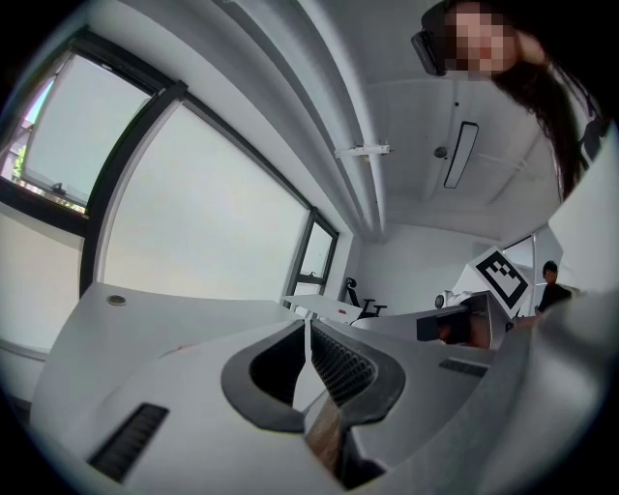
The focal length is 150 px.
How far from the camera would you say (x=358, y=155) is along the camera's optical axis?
991 mm

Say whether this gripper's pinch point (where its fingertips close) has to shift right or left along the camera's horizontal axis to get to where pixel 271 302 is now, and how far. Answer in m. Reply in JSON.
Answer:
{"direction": "left", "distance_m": 0.247}

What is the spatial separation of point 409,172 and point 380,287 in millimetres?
2337

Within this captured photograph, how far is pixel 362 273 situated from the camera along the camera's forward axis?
297.0cm

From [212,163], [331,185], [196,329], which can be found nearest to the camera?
[196,329]

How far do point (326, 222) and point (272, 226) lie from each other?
972mm

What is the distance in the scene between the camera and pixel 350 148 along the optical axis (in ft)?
3.194

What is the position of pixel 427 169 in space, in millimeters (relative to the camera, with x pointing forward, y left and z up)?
(2023, -2126, 1410)

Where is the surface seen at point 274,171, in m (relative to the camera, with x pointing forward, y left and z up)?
(1.142, 0.294, 0.648)

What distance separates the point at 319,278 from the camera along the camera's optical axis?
2.234m

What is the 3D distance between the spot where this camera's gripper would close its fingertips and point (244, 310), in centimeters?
63.8

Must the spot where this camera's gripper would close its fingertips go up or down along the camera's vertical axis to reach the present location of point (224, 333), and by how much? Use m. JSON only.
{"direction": "down", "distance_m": 0.213}

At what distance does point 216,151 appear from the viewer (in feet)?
2.520

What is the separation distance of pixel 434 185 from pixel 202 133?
139.68 inches

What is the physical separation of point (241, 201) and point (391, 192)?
3.309 meters

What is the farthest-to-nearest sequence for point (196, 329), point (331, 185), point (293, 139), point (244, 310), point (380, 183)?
1. point (331, 185)
2. point (380, 183)
3. point (293, 139)
4. point (244, 310)
5. point (196, 329)

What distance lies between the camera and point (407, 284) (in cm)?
252.7

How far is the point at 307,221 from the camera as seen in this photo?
172.6 centimetres

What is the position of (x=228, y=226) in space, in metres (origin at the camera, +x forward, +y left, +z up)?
(0.975, 0.579, 0.153)

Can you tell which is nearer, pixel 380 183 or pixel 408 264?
pixel 380 183

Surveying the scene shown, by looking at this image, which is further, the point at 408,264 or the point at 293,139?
the point at 408,264

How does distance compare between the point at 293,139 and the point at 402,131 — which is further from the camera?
the point at 402,131

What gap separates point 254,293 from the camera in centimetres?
127.7

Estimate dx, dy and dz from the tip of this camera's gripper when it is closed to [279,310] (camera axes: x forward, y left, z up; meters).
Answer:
(0.660, 0.174, -0.300)

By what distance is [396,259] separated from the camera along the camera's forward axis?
2.738 m

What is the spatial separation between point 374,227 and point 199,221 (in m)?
2.403

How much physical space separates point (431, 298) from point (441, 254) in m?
0.892
